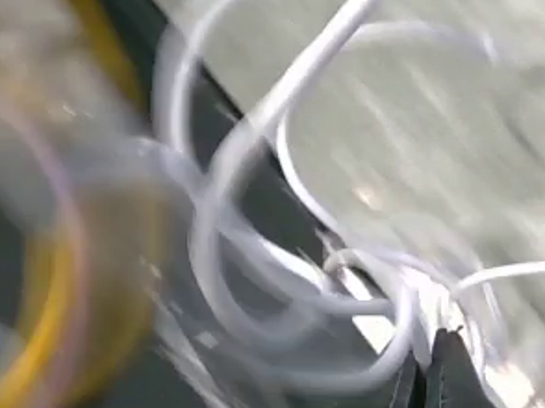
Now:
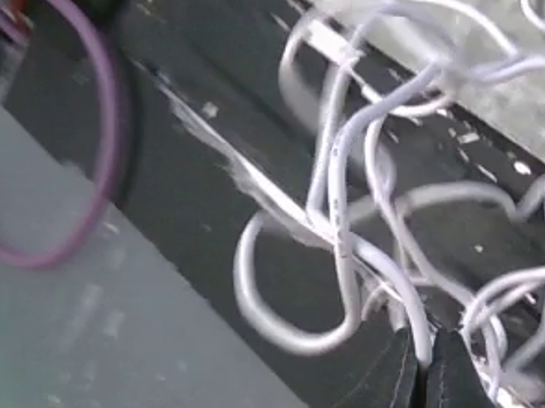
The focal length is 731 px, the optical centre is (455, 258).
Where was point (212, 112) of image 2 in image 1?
[208, 343]
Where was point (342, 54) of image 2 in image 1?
[383, 339]
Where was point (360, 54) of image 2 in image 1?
[406, 349]
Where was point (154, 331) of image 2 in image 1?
out of view
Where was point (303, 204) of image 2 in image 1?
out of view
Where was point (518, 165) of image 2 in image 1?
out of view
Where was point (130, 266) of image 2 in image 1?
out of view
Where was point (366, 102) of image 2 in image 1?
out of view
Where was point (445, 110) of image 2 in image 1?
out of view
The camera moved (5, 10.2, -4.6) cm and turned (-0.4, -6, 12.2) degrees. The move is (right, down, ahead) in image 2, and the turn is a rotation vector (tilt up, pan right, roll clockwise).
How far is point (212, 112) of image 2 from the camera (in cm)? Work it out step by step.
In image 1: (208, 343)
Lens distortion: small
Without the rotation = (208, 343) rotated by (0.4, 6, -12.2) degrees = (312, 376)
Shift in y = 376 - 112 = 264 px
Pixels from centre = 376 - 258 = 118 px
Depth = (focal length * move down - pixels from centre * move ahead) / shift = (731 * 10.2 - 118 * (-4.6)) / 264 = (7456.2 - (-542.8)) / 264 = 7999 / 264 = 30.3 cm
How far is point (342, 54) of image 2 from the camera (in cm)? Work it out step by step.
In image 1: (383, 339)
Lens distortion: small
Without the rotation = (383, 339) rotated by (0.4, 6, -12.2) degrees = (477, 339)
Shift in y = 339 - 54 = 285 px
Pixels from centre = 339 - 258 = 81 px
Depth = (focal length * move down - pixels from centre * move ahead) / shift = (731 * 10.2 - 81 * (-4.6)) / 285 = (7456.2 - (-372.6)) / 285 = 7828.8 / 285 = 27.5 cm
